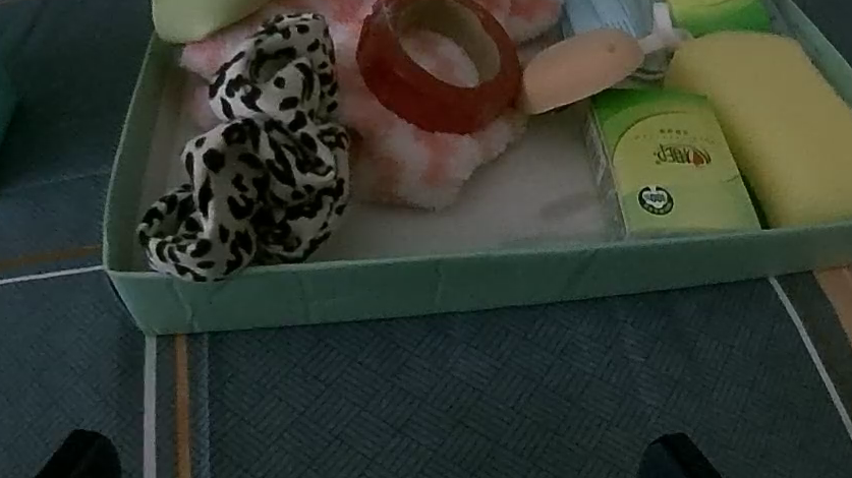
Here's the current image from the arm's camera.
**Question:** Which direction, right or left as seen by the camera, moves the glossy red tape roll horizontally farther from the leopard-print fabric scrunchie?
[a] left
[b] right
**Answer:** [b]

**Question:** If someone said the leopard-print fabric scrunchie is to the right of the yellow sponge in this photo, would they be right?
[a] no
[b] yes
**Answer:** [a]

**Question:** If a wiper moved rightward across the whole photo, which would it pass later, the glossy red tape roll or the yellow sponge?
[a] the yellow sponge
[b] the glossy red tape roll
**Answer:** [a]

